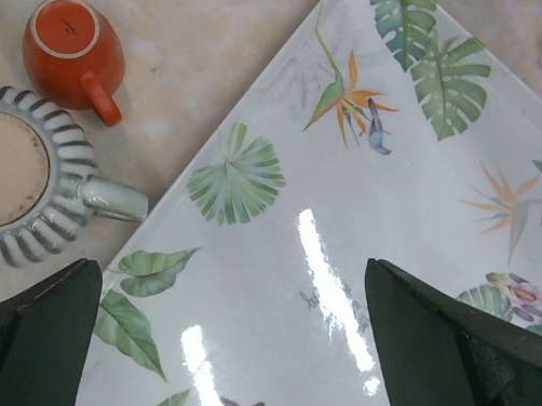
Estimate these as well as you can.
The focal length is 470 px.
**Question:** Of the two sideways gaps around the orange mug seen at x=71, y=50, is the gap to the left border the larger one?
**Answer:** no

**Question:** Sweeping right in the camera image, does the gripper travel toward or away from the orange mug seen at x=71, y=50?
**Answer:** away from

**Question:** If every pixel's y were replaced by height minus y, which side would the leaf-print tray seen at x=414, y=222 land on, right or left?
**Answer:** right

